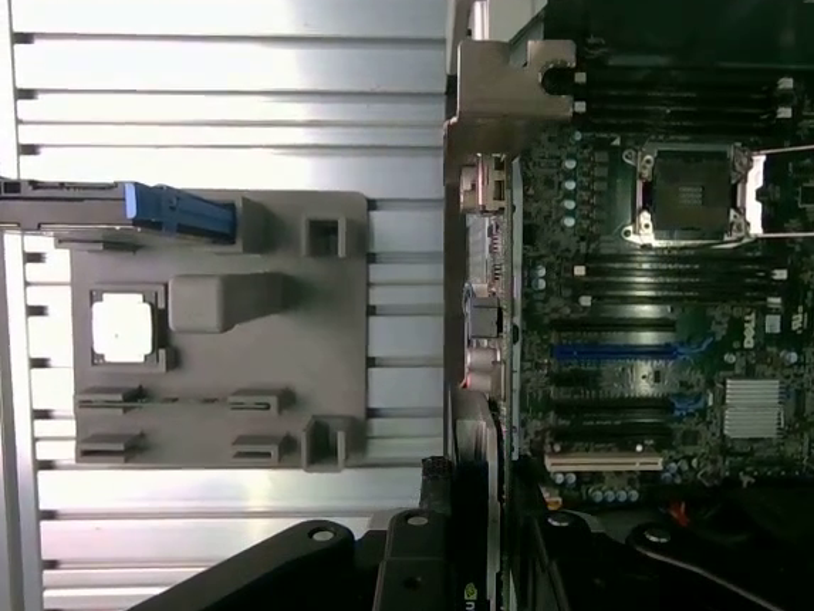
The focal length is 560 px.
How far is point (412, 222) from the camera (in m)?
0.425
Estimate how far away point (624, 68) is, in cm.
39.9
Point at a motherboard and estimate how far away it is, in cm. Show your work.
Pixel: (692, 222)
Edges: (680, 487), (700, 74)
Apparent size = √((700 - 680)² + (487 - 74)²) = 413 px
Actual size ≈ 30.4 cm
Distance = focal length × actual size / apparent size = 560 × 30.4 / 413 = 41.2 cm
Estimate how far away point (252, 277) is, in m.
0.365
